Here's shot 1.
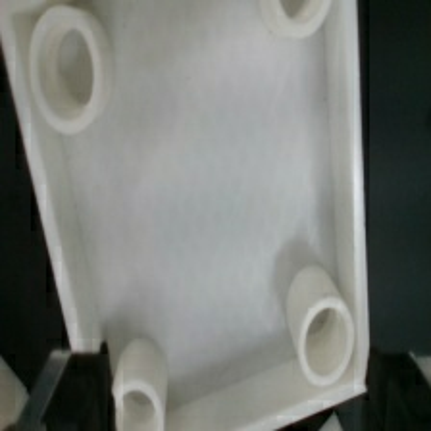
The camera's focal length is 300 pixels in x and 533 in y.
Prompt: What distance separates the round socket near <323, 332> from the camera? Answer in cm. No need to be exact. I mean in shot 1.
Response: 20 centimeters

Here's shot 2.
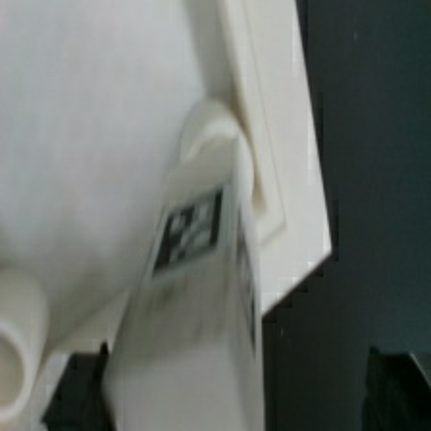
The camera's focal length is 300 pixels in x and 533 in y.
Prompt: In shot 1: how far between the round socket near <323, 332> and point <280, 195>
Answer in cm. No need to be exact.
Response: 6 centimeters

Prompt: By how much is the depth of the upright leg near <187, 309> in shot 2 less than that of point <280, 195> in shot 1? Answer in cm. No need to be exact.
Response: 11 centimeters

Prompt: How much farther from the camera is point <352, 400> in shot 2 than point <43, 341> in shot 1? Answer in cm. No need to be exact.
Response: 4 centimeters

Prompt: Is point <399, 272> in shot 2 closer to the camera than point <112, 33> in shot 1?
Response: no

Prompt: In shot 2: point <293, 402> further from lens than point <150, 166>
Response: yes

